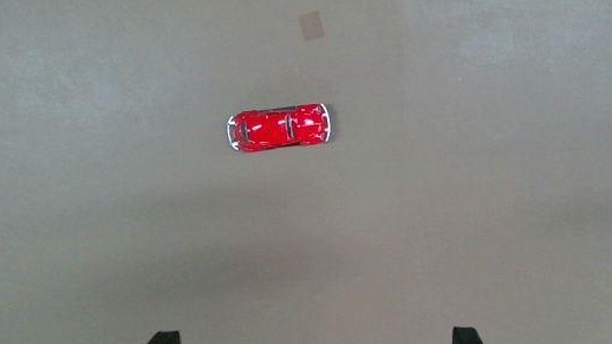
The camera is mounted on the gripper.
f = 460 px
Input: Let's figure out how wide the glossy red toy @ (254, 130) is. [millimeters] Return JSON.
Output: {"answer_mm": 44}
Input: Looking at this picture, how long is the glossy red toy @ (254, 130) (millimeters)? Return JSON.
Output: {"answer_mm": 120}
